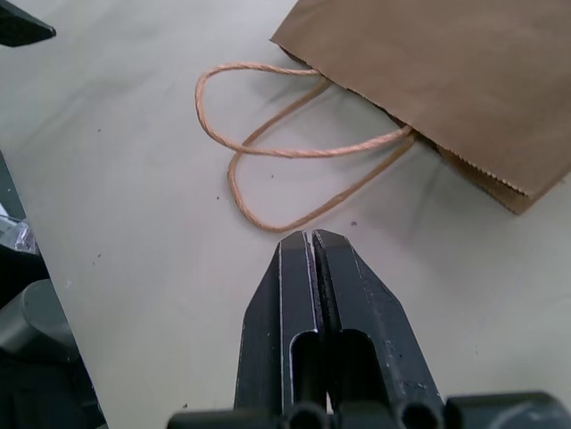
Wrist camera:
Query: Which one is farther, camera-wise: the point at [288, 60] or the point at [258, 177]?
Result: The point at [288, 60]
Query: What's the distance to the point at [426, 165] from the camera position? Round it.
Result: ~0.16 m
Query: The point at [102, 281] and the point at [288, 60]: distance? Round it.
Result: ~0.18 m
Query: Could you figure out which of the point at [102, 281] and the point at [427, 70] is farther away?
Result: The point at [102, 281]
